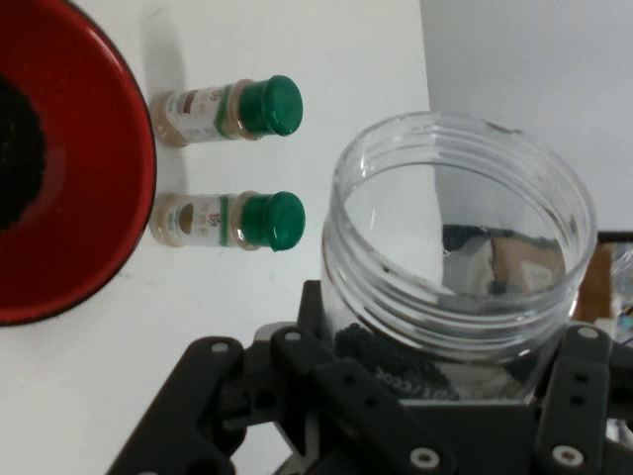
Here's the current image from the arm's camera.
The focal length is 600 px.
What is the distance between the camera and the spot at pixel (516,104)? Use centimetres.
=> 102.4 centimetres or so.
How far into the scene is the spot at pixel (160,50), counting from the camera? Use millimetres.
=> I'd say 415 millimetres.
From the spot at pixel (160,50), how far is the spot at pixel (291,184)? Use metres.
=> Close to 0.175 metres.
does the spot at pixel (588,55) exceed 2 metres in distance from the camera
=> no
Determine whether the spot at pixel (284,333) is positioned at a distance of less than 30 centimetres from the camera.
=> yes
